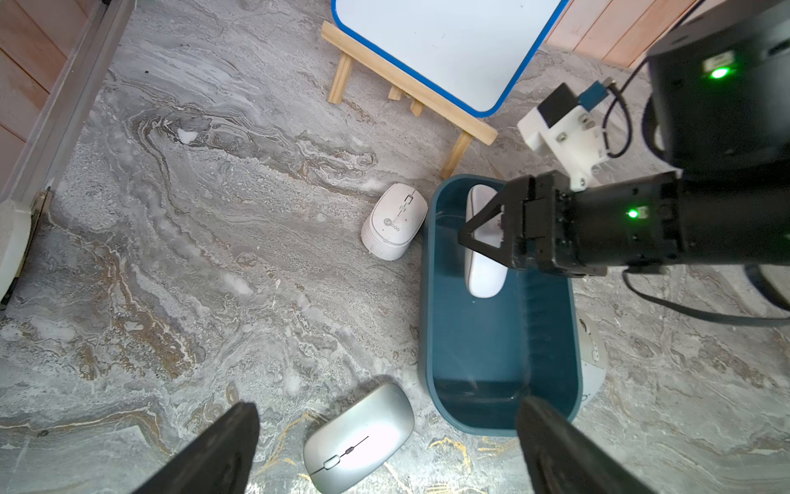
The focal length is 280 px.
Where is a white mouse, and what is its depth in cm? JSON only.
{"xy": [396, 218], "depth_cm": 31.3}
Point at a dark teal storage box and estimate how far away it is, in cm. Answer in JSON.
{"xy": [498, 345], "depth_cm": 32.6}
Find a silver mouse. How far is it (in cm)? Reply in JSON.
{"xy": [355, 441], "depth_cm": 25.8}
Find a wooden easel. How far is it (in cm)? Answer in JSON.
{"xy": [355, 50], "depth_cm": 30.1}
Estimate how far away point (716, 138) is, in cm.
12.1
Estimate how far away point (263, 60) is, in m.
0.368
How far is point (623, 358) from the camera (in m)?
0.360
